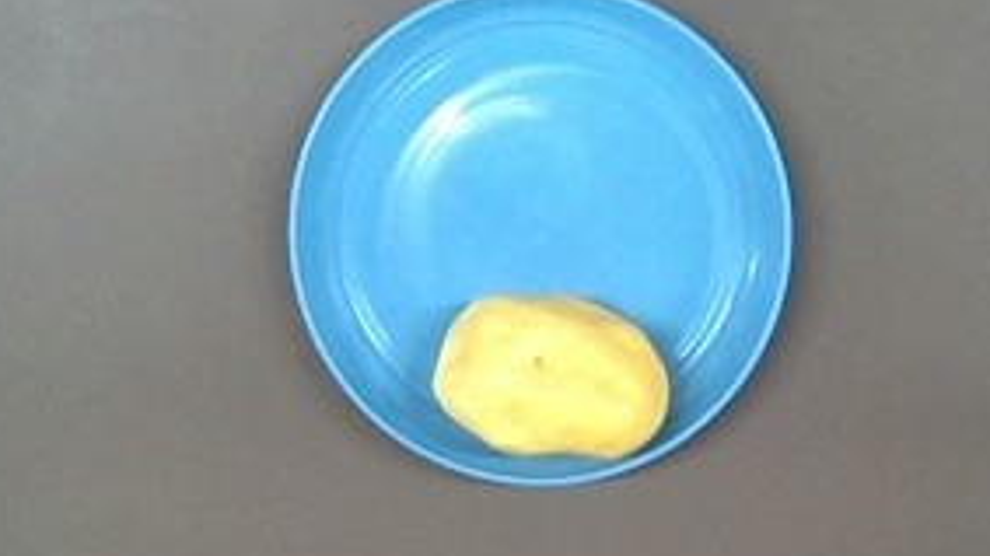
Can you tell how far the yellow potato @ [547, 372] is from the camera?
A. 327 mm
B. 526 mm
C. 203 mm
B. 526 mm
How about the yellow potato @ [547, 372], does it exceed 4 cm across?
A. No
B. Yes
B. Yes
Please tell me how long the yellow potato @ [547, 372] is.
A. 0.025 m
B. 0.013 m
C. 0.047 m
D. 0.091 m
D. 0.091 m
